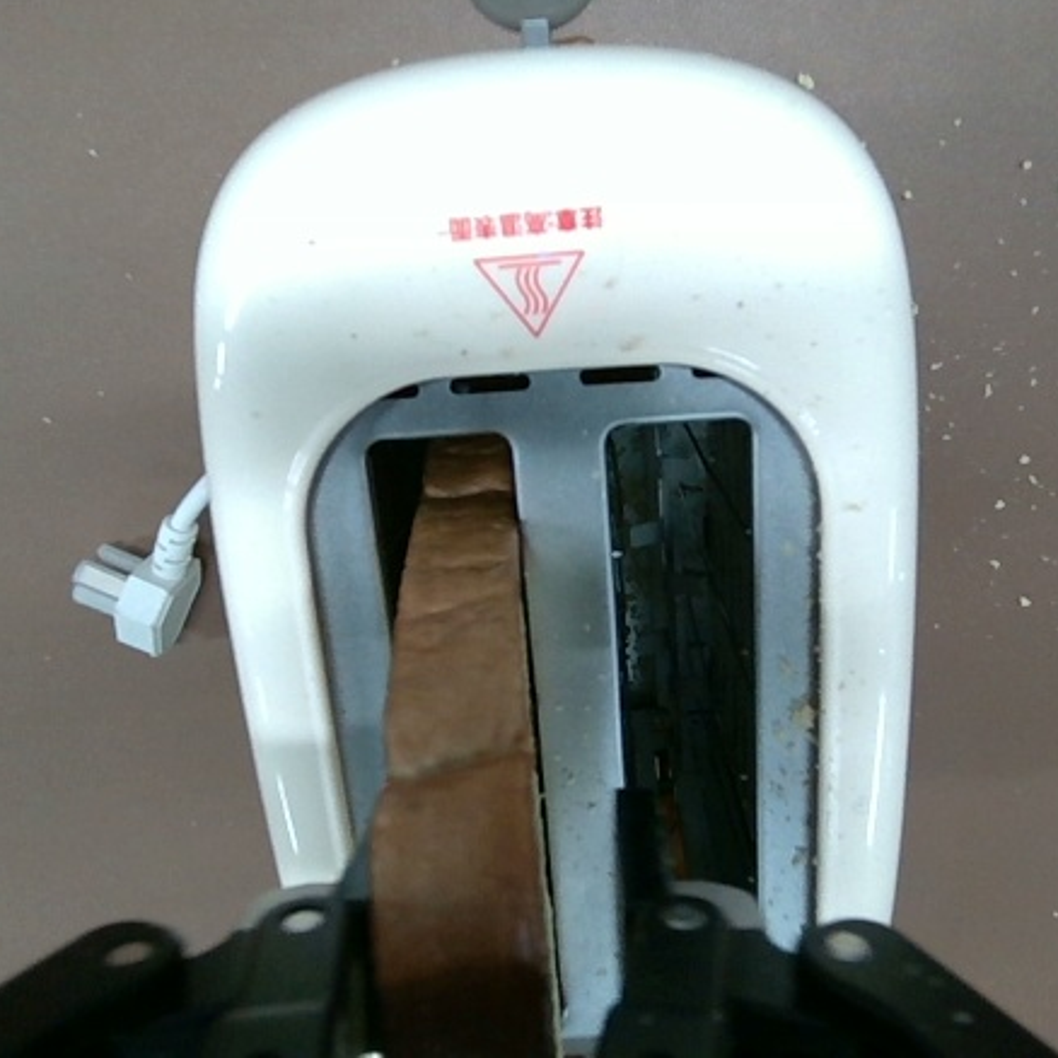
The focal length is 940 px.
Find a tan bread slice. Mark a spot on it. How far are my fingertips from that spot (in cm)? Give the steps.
Where the fingertips would meet: pixel (517, 842), depth ~ 16.4 cm
Tan bread slice: pixel (457, 853), depth ~ 10.9 cm
Forward = object depth - fingertip depth = 10.9 - 16.4 = -5.5 cm
Right of the fingertips ~ -0.4 cm
Down from the fingertips ~ -1.9 cm
Total distance = sqrt(forward**2 + right**2 + down**2) = sqrt((-5.5)**2 + (-0.4)**2 + (-1.9)**2) = 5.8 cm
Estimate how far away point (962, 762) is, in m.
0.359
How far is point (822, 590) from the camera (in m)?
0.164
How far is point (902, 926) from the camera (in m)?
0.381
